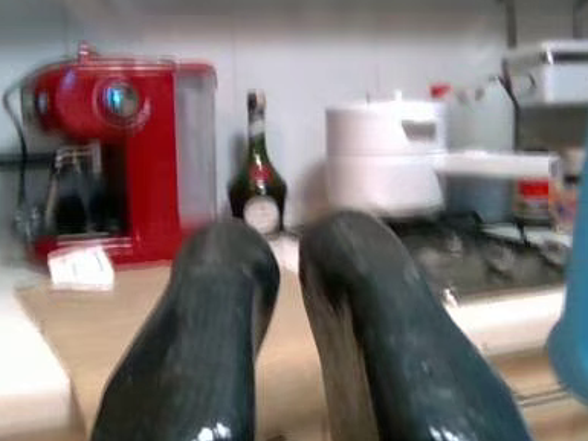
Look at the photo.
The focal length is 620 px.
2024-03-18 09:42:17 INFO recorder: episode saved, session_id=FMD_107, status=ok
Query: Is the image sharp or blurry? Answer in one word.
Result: Blurry
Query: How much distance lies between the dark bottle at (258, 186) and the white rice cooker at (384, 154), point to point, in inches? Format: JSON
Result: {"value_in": 7.2}
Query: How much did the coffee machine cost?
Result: The photo can't show what the coffee machine cost.
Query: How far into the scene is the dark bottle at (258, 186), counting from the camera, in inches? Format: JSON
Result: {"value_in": 35.4}
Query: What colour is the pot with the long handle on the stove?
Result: White
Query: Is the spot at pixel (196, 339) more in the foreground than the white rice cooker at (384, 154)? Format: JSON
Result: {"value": true}
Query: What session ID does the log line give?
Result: FMD_107
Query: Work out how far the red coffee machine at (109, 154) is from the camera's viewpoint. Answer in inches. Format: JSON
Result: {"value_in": 30.1}
